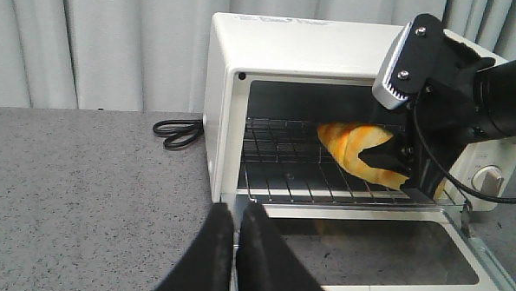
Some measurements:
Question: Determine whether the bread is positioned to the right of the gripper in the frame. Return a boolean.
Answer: true

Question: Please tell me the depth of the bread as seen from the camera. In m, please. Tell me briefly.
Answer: Around 0.485 meters.

